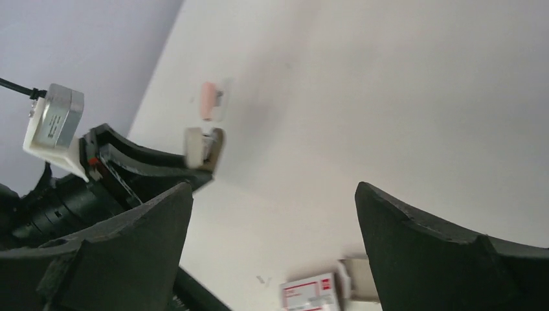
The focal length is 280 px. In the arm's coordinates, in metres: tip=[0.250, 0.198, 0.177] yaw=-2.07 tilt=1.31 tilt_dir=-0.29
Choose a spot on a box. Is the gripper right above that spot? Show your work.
Box: pixel (307, 294)
Where the gripper would land: (378, 220)
Offset right in the image: about -0.076 m
Offset up in the image: about -0.072 m
Image right, in the arm's axes = (cos(yaw), sin(yaw)) = (cos(-2.07), sin(-2.07)) = (-0.479, -0.878)
Image up, in the arm's axes = (-sin(yaw), cos(yaw)) = (0.878, -0.479)
Move = offset right * image right + offset up * image up = -0.076 * (-0.479, -0.878) + (-0.072) * (0.878, -0.479) = (-0.027, 0.101) m
New position = tip + move = (0.250, 0.198) + (-0.027, 0.101) = (0.223, 0.299) m
Distance to move = sqrt((-0.027)^2 + 0.101^2) = 0.105 m
Lined up (within 0.02 m)? 0.105 >= 0.02, so no
